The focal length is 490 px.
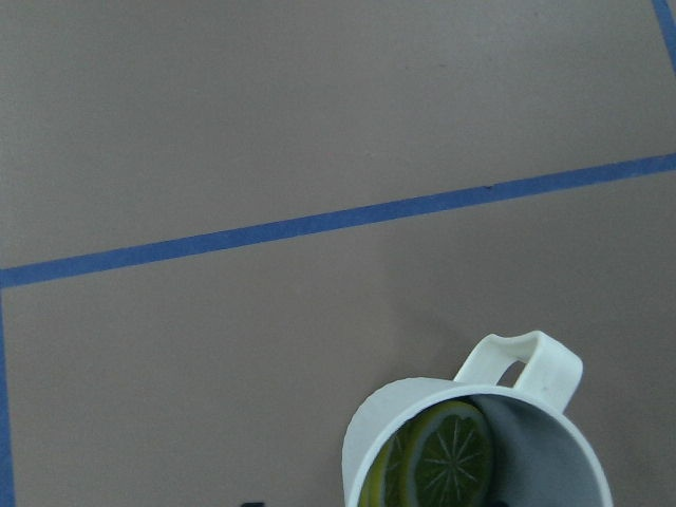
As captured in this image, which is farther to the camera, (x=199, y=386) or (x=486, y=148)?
(x=486, y=148)

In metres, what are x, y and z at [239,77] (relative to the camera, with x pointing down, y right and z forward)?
(-0.101, -0.056, 0.278)

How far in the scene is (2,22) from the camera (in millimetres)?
278

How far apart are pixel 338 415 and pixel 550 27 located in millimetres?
255

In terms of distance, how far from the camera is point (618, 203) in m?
0.27

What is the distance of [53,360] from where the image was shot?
0.24 m

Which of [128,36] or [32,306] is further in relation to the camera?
[128,36]

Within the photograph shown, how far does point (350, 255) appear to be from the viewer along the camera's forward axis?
262 mm

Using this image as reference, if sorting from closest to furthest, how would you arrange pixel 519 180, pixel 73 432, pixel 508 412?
pixel 508 412, pixel 73 432, pixel 519 180

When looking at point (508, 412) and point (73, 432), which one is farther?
point (73, 432)

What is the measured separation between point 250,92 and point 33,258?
145 mm

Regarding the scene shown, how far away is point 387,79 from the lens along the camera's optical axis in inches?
11.10

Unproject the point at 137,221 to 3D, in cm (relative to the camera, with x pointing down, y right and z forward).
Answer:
(-1.9, -10.6, 26.0)

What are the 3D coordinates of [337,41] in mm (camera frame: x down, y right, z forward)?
(-125, -1, 285)

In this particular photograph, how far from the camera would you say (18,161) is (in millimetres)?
264

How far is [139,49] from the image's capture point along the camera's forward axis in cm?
27.9

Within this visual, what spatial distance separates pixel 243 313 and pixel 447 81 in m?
0.17

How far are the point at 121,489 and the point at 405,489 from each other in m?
0.14

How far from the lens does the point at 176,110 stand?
0.895 ft

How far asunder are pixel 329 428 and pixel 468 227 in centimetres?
12.8

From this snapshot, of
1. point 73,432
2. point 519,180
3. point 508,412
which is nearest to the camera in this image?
point 508,412

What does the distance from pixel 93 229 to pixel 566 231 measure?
0.25 metres

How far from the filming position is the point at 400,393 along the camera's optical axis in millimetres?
214
